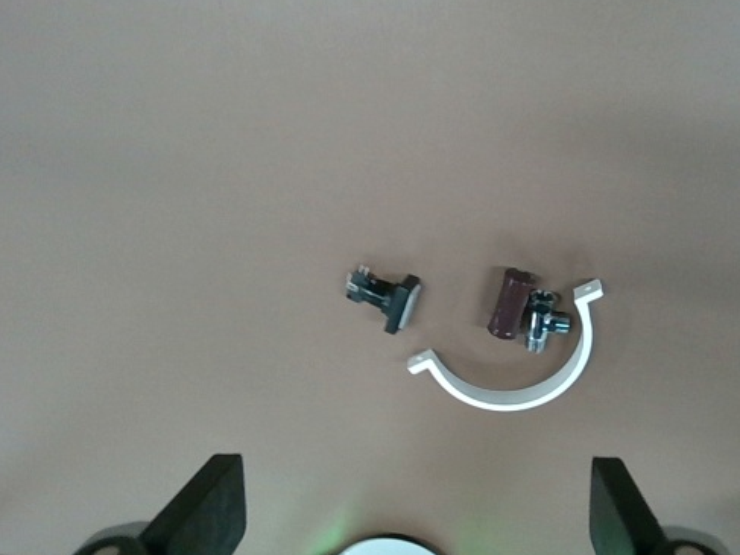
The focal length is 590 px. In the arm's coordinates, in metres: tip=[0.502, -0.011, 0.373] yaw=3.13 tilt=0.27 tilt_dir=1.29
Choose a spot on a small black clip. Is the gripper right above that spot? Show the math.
Small black clip: at (389, 297)
Going straight down, the gripper lands at: (473, 189)
Gap right in the picture ≈ -0.076 m
Gap up in the picture ≈ -0.096 m
Picture right, in the arm's axes = (cos(yaw), sin(yaw)) = (cos(3.13), sin(3.13)) = (-1.000, 0.012)
Picture up, in the arm's axes = (-sin(yaw), cos(yaw)) = (-0.012, -1.000)
Move = gap right · picture right + gap up · picture up = -0.076 · (-1.000, 0.012) + (-0.096) · (-0.012, -1.000) = (0.077, 0.095) m
Target = tip + move = (0.502, -0.011) + (0.077, 0.095) = (0.579, 0.084) m
Distance to move = √(0.077² + 0.095²) = 0.122 m
Lined up (within 0.02 m)? 0.122 ≥ 0.02, so no
